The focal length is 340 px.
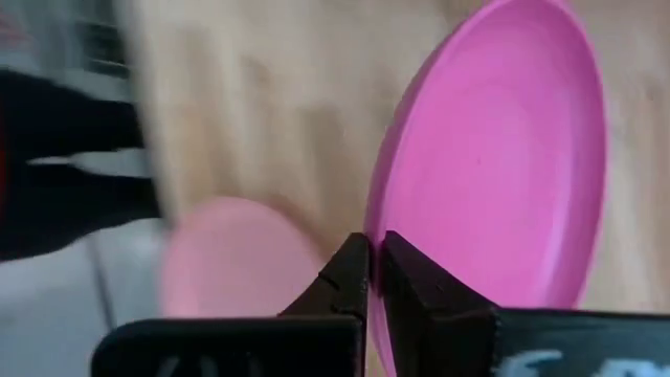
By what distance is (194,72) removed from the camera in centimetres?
35.6

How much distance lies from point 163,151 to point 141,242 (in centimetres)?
121.6

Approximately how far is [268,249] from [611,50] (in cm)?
30.8

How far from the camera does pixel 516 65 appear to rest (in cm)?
14.4

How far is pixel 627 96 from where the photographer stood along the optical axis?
227 mm

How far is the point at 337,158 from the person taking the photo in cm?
30.6

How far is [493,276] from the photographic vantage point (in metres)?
0.148

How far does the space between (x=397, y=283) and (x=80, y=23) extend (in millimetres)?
2087

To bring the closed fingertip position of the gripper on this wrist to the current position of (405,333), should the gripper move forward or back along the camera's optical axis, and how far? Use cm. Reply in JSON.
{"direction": "back", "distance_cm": 3.6}

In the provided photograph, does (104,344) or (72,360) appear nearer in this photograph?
(104,344)

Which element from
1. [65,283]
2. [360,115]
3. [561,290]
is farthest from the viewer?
[65,283]

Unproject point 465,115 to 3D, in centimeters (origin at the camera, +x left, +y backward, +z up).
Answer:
(-4.9, -13.6, 3.0)

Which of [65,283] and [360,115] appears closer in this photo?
[360,115]

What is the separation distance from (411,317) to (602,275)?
24.0 cm

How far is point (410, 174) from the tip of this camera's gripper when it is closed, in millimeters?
33

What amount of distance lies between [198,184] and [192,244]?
6.0 cm

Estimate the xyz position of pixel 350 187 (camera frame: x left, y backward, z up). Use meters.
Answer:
(-0.007, -0.303, 0.002)

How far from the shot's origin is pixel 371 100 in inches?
11.45

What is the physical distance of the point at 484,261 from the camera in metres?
0.145

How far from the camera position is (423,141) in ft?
0.418

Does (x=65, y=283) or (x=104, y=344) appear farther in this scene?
(x=65, y=283)

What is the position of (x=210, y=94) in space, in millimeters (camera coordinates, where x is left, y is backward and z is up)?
(136, -351, 99)

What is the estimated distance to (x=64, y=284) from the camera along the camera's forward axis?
57.81 inches

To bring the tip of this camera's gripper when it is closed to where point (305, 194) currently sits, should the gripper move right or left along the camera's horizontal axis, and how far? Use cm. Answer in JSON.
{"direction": "left", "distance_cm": 4.5}

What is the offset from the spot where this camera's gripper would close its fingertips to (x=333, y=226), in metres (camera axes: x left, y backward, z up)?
(0.019, -0.202, -0.015)

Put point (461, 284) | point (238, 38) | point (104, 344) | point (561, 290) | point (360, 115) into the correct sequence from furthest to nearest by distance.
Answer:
point (238, 38) > point (360, 115) > point (561, 290) > point (461, 284) > point (104, 344)

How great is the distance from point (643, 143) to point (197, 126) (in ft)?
1.227
